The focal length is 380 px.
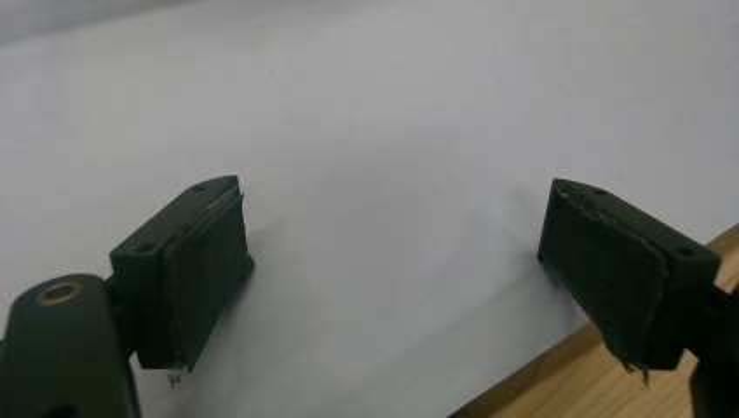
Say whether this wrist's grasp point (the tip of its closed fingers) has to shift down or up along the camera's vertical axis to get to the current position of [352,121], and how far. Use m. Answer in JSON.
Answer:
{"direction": "up", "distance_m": 0.026}

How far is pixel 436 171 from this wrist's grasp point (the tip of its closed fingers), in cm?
2.2

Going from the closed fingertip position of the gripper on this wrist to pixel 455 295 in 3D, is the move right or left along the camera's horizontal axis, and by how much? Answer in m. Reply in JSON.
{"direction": "right", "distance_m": 0.018}

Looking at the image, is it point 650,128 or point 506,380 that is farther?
point 650,128

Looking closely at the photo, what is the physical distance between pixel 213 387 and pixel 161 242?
0.139ft

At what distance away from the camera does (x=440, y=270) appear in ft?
0.333

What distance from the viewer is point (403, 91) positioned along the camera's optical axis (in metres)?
0.142

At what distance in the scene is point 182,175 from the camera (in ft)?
0.388

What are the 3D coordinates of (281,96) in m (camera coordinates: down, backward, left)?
(-0.041, -0.139, 0.032)

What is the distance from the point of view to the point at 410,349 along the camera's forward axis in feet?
0.296

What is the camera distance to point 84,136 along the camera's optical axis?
0.126 meters

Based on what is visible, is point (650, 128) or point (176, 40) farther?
point (176, 40)

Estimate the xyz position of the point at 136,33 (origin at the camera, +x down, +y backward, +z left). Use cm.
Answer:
(-7.4, -15.9, 9.9)

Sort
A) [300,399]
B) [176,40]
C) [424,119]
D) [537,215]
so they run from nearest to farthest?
[300,399] → [537,215] → [424,119] → [176,40]

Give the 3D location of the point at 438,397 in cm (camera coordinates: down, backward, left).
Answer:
(4.2, -8.4, -1.5)

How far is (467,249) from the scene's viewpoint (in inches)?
4.15

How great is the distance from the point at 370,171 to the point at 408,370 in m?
0.060

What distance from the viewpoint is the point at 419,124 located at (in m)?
0.132

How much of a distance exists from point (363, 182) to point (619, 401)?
3.34 inches

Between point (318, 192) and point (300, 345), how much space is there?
45 millimetres

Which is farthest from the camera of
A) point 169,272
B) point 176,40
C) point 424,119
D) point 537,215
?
point 176,40

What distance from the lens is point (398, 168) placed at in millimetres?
121

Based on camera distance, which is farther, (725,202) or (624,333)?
(725,202)

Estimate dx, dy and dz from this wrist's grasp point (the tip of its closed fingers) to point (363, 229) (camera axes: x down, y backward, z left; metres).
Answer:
(0.010, -0.001, 0.007)

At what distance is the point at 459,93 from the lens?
142mm

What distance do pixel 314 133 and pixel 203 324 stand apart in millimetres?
77

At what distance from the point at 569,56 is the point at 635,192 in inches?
2.76
